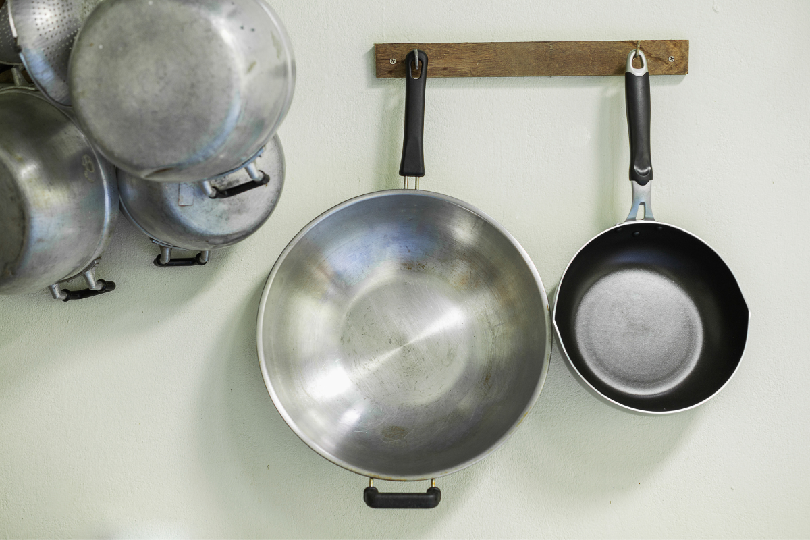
Question: Camera-to-spot at (632, 385) range?
Answer: 73cm

Question: Could you check if the stainless steel wok is closer to the camera than 110cm? Yes or no?
Answer: Yes

Question: How far into the scene is the wok hanging loop at (401, 498), counting from the camera?
Answer: 66cm

Question: Distance of the weathered wood plank from the lens?
Answer: 70cm

